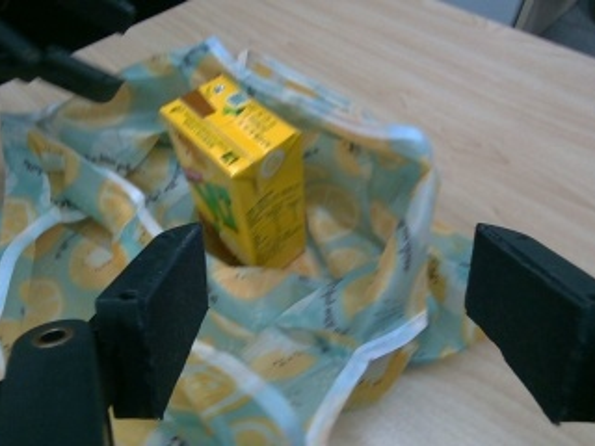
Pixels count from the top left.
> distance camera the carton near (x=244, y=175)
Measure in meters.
Roughly 0.179 meters from the viewpoint.
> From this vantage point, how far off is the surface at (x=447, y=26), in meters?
Around 0.435 meters.
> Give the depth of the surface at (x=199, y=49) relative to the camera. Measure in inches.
Maybe 10.2 inches.
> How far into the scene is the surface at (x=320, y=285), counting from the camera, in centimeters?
The camera is 23.5 centimeters from the surface at (x=320, y=285).
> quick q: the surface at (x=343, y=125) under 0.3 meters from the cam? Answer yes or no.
Yes.
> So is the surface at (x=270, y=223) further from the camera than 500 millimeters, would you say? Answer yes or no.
No.
